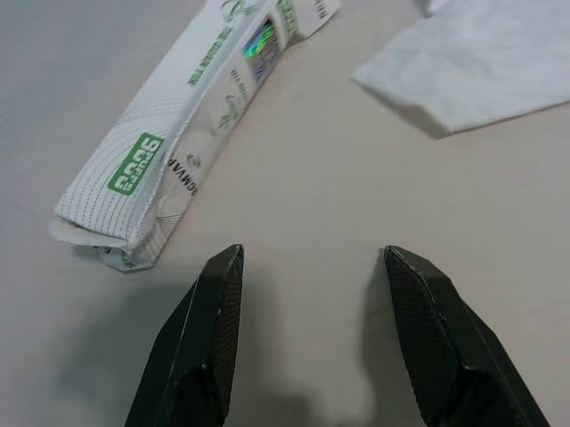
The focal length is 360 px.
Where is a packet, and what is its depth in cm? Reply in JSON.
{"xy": [127, 199], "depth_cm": 11.5}
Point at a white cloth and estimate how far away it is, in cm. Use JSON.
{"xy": [487, 61], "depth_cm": 14.5}
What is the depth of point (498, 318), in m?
0.101
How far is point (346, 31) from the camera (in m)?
0.171
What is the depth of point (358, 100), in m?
0.148
